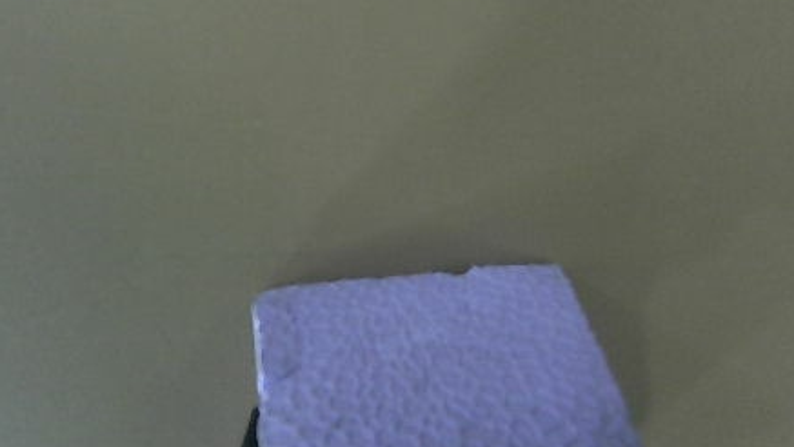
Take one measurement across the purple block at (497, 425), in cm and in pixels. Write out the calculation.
Physical size ≈ 5.6 cm
Edge pixels: (258, 433), (627, 421)
Apparent size = √((627 − 258)² + (433 − 421)²) = 369 px
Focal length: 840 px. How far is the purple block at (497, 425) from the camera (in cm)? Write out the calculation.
Depth = focal length × physical size / apparent size = 840 × 5.6 / 369 = 12.7 cm
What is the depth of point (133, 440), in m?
0.178
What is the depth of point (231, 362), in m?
0.173
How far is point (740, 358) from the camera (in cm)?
18.1
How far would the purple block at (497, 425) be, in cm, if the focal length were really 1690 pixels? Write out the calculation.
Depth = focal length × physical size / apparent size = 1690 × 5.6 / 369 = 25.6 cm
